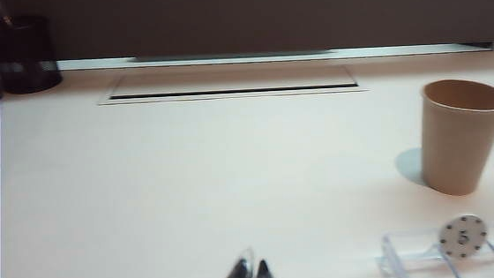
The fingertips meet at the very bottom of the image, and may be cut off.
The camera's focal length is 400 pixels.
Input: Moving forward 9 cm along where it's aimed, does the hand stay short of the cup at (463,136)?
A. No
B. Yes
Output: B. Yes
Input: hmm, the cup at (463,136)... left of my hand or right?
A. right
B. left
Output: A. right
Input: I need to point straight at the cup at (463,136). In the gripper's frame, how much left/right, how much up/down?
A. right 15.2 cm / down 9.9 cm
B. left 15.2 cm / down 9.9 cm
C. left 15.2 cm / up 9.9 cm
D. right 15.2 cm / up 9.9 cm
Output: A. right 15.2 cm / down 9.9 cm
